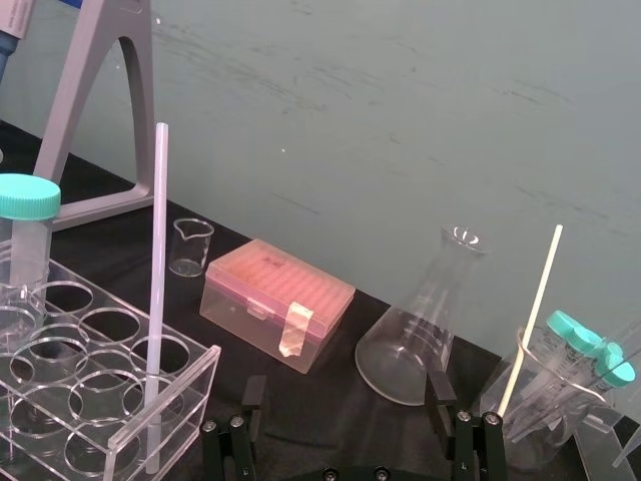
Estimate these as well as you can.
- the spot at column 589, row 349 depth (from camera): 291 millimeters
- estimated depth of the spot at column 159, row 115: 816 millimeters
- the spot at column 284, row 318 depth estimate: 321 millimeters
